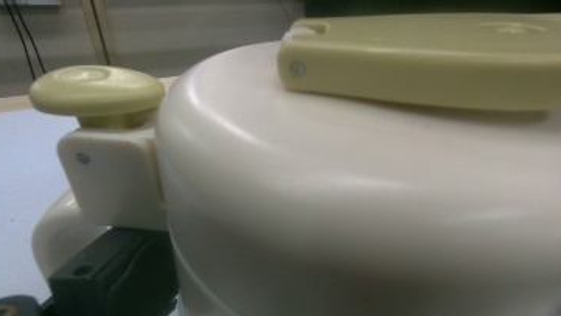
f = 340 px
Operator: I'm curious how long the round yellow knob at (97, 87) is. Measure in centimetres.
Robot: 2.1 centimetres.
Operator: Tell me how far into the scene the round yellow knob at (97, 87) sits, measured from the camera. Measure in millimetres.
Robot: 54 millimetres.
